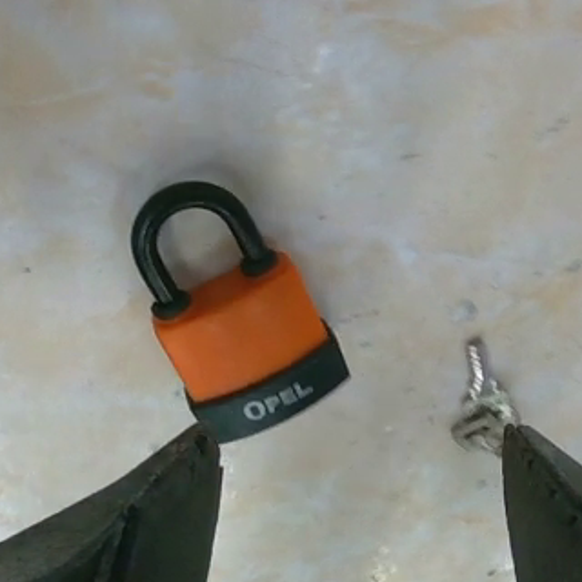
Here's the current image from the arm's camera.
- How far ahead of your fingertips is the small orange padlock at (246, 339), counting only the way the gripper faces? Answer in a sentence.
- Measured along the approach axis, the fingertips are short of the small orange padlock at (246, 339) by 4.4 centimetres.
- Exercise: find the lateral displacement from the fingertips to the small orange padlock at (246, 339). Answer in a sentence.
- The horizontal offset in the image from the tool tip to the small orange padlock at (246, 339) is 3.1 centimetres left.
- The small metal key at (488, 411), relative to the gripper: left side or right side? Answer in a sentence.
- With respect to the fingers, the small metal key at (488, 411) is located on the right.
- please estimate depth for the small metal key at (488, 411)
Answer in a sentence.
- Measured from the camera, the small metal key at (488, 411) is 26.9 centimetres away.
